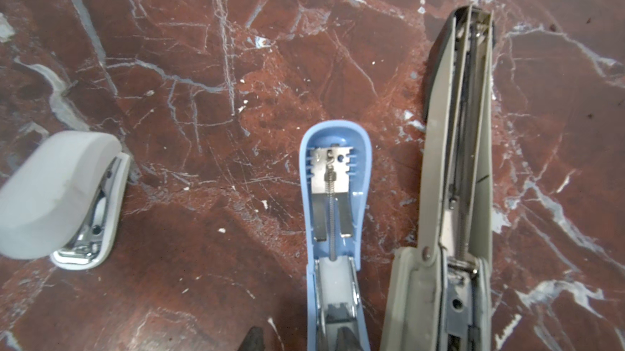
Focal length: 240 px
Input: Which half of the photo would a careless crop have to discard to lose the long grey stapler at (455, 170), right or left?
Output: right
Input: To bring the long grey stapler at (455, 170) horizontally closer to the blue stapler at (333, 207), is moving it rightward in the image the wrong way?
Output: yes
